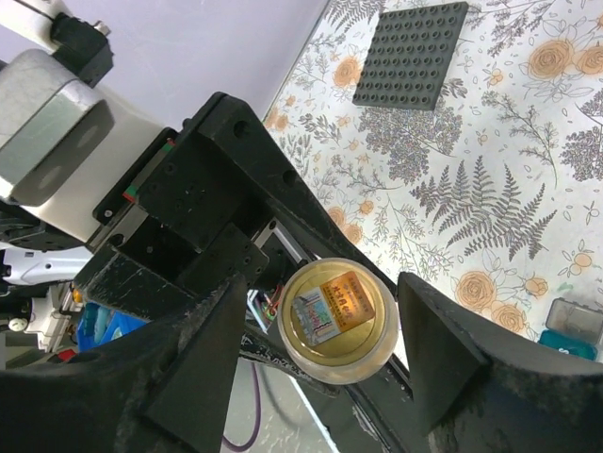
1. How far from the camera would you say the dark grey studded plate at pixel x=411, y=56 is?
499 mm.
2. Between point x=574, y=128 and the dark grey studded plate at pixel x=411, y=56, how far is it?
219 mm.
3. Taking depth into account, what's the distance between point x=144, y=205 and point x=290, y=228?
74 mm.
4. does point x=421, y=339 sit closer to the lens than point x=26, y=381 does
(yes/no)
No.
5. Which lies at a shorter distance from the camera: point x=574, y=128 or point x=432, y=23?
Point x=574, y=128.
